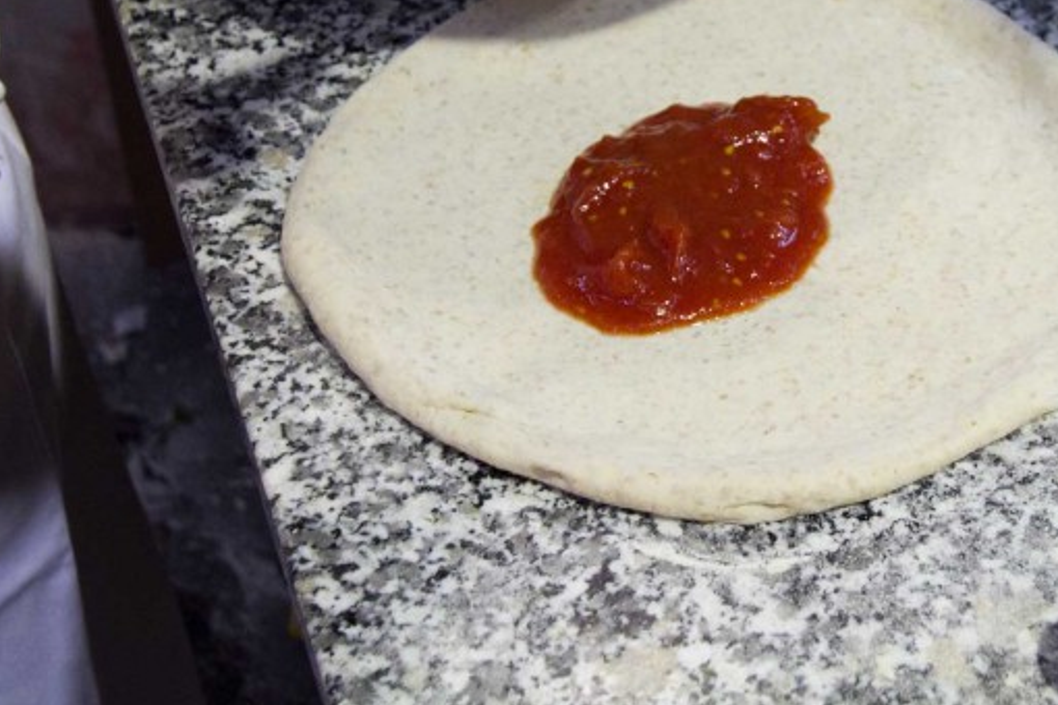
how long is the thing, the tomato sauce smear at [687, 216]
0.106 m
